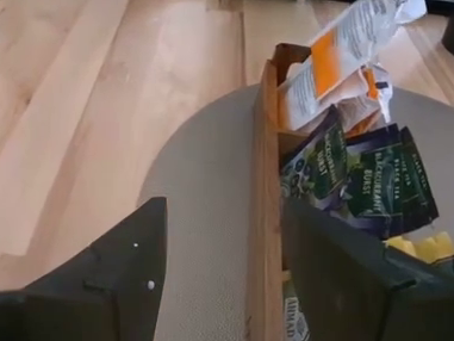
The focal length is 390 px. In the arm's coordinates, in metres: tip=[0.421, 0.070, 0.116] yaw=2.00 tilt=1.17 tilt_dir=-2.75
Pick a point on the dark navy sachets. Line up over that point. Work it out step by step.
Dark navy sachets: pixel (358, 174)
Spot straight below the gripper: below the picture
Error right in the picture ≈ 0.089 m
Error up in the picture ≈ 0.082 m
Picture right, in the arm's axes = (cos(yaw), sin(yaw)) = (cos(2.00), sin(2.00)) = (-0.416, 0.909)
Picture up, in the arm's axes = (-sin(yaw), cos(yaw)) = (-0.909, -0.416)
Move = error right · picture right + error up · picture up = 0.089 · (-0.416, 0.909) + 0.082 · (-0.909, -0.416) = (-0.112, 0.047) m
Target = tip + move = (0.421, 0.070) + (-0.112, 0.047) = (0.309, 0.117) m
Distance to move = √((-0.112)² + 0.047²) = 0.121 m
Lined up to begin with (within 0.02 m)? 0.121 ≥ 0.02, so no
